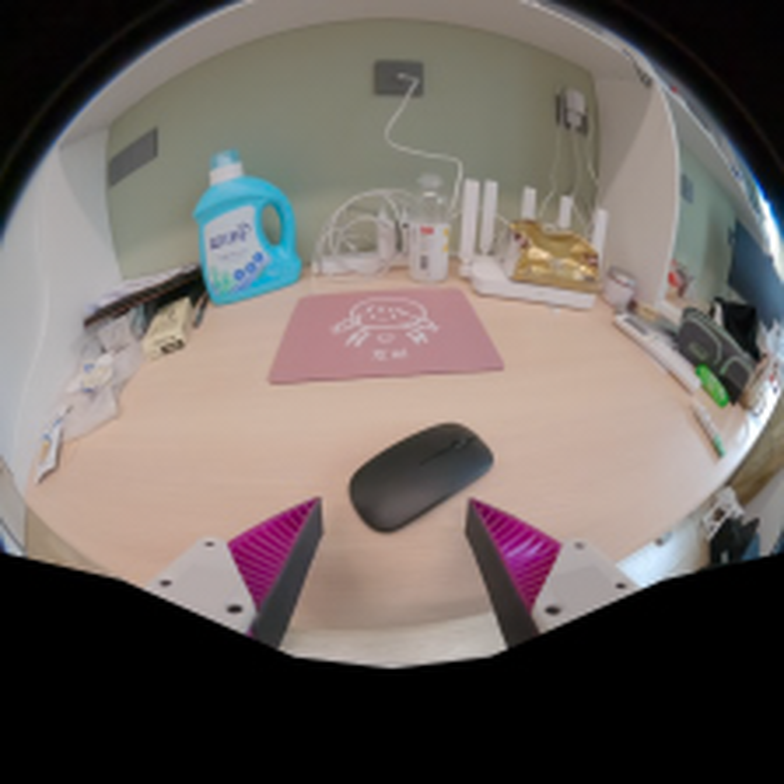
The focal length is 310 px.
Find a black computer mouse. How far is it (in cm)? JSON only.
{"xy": [421, 474], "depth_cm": 20.7}
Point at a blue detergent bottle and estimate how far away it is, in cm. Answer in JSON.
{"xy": [243, 232], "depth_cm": 40.3}
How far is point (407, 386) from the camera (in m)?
0.305
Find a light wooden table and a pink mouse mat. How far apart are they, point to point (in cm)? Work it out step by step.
Light wooden table: pixel (211, 439), depth: about 25.5 cm
Pink mouse mat: pixel (386, 334), depth: about 37.2 cm
Gap across the image: about 20.3 cm
Depth gap = 37.2 - 25.5 = 11.7 cm
Straight-line distance = sqrt(gap across the image^2 + depth gap^2) = sqrt(20.3^2 + 11.7^2) = 23.4 cm
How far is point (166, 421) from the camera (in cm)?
27.0
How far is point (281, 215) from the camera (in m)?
0.436
